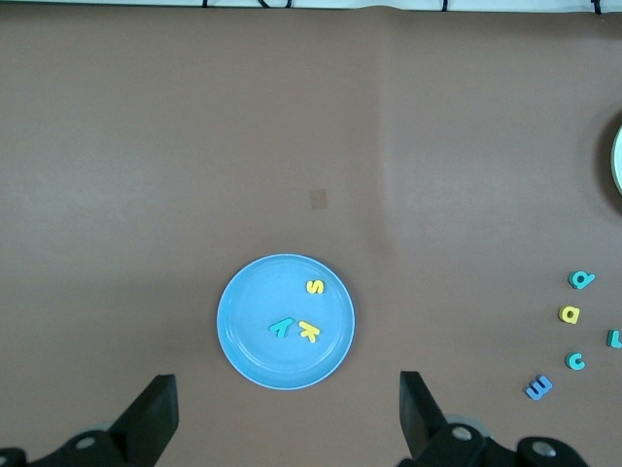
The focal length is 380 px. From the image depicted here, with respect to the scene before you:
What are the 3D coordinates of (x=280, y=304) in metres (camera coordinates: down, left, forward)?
(0.098, 0.050, 0.561)

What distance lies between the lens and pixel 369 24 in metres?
0.560

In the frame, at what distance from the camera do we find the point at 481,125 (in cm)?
56.4

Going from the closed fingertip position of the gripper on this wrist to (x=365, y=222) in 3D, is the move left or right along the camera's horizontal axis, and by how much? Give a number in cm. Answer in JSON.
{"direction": "right", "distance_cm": 8.8}

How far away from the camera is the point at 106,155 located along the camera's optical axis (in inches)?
22.05

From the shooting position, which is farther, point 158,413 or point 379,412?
point 379,412

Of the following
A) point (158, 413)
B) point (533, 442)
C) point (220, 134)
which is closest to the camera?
point (533, 442)

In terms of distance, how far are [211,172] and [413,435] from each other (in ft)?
1.638

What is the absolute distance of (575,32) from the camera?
56.4cm

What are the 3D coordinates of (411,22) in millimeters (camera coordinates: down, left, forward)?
(-322, -146, 560)

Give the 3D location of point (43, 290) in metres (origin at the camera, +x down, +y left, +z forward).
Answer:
(0.079, 0.408, 0.563)

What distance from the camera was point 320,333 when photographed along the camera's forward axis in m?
0.560

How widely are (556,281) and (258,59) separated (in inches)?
22.11

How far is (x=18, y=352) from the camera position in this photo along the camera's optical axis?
564 mm

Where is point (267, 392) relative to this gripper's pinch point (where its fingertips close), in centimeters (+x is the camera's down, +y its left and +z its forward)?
(17.2, 6.0, 40.5)

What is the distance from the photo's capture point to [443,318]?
1.867 feet

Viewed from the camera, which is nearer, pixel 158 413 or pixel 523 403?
pixel 158 413

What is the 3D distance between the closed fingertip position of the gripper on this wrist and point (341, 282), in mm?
383

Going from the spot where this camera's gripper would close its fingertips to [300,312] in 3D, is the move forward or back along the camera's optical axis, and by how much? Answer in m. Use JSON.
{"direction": "forward", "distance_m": 0.397}

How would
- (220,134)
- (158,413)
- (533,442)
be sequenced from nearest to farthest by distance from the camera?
(533,442) → (158,413) → (220,134)

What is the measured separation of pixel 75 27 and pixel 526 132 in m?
0.694

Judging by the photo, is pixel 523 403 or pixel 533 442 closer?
pixel 533 442

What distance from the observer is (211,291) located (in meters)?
0.565

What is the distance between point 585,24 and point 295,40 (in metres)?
0.436

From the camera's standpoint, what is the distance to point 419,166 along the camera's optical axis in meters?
0.564

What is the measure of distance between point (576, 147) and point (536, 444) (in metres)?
0.610

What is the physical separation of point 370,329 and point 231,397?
0.234 metres
